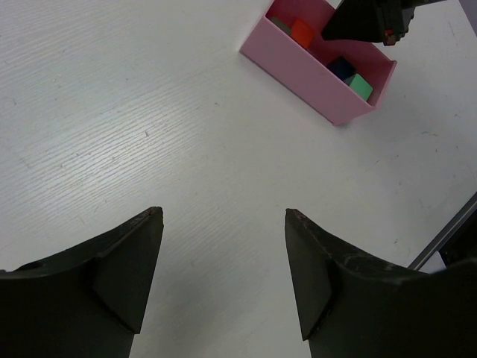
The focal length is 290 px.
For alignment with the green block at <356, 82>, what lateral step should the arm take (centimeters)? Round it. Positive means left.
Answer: -15
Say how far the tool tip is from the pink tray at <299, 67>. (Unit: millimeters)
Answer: 257
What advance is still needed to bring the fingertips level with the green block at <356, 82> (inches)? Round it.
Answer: 9
